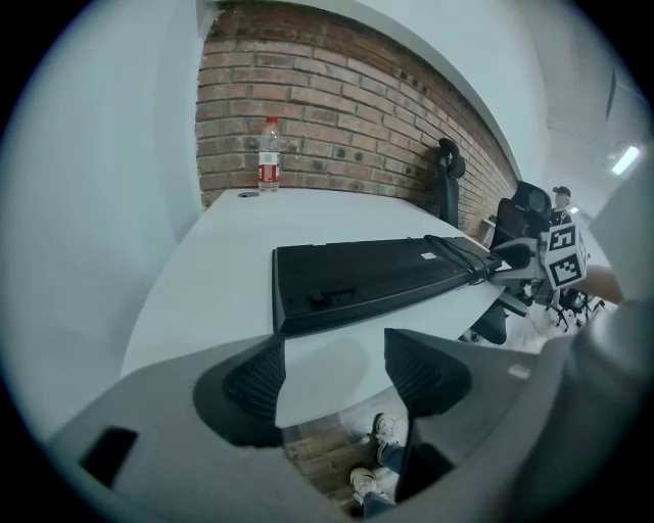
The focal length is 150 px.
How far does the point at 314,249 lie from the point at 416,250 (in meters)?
0.123

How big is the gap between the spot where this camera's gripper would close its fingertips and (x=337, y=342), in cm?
2.1

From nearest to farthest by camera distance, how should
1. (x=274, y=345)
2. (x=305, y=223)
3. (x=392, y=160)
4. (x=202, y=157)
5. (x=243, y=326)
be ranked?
(x=274, y=345), (x=243, y=326), (x=305, y=223), (x=202, y=157), (x=392, y=160)

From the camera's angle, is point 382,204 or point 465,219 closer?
point 382,204

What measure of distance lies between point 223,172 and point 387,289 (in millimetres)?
590

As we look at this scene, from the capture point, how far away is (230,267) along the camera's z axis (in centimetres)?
16.9

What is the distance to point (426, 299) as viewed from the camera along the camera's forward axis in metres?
0.143

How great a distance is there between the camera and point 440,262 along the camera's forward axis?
0.151 metres

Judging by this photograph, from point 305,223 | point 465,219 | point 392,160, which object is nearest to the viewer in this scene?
point 305,223

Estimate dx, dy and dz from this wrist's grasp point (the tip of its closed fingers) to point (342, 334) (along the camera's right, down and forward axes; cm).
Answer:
(0.3, 1.3, 1.8)

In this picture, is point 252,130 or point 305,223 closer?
point 305,223

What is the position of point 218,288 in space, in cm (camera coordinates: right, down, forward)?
(-11.9, 3.1, 14.1)

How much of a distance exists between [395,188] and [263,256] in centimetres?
72.6

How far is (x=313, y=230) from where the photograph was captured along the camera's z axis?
0.914ft

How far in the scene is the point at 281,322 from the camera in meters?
0.117

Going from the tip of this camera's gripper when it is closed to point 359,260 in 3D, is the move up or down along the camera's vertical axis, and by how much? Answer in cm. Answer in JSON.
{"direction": "up", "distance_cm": 5.2}

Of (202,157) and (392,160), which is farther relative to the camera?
(392,160)

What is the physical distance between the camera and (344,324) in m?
0.137

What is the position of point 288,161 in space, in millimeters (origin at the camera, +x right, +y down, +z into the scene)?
(-146, -340, 474)

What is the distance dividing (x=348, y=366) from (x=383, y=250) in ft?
0.374

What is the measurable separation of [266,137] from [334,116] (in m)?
0.260

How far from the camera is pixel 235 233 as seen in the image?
0.233 m

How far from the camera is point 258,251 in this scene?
0.202 meters

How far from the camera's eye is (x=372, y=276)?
130 millimetres

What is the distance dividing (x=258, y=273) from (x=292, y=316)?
0.081 m

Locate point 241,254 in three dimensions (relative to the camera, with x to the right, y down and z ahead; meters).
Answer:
(-0.120, -0.007, 0.192)

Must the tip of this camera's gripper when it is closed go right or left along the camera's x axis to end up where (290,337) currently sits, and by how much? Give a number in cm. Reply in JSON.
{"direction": "left", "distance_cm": 4.1}
